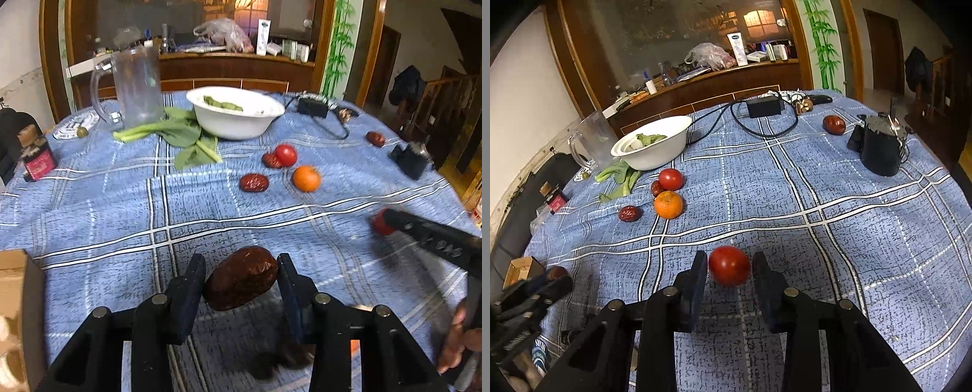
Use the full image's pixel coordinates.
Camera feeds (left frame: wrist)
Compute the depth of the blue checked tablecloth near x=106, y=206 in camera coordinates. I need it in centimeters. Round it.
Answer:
I'd estimate 19 centimeters.
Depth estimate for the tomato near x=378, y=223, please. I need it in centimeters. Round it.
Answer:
Depth: 19 centimeters.
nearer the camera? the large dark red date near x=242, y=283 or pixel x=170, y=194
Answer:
I'd say the large dark red date near x=242, y=283.
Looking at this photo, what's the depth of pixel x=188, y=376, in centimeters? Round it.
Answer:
Somewhere near 10 centimeters.
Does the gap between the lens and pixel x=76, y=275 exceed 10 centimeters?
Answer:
Yes
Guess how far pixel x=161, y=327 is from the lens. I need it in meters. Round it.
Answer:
Depth: 0.06 meters.
